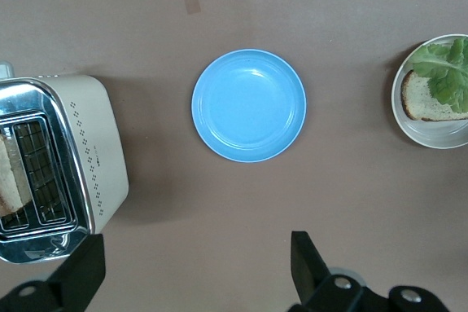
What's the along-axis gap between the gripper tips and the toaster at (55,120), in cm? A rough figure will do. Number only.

24

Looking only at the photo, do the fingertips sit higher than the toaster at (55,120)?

no

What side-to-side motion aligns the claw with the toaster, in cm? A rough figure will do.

20 to the left

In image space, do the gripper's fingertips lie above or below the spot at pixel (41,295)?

above

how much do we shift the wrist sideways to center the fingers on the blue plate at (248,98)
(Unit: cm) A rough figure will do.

6 to the right

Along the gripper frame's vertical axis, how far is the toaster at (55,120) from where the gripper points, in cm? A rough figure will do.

4 up

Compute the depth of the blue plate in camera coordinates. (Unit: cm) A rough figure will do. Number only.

56

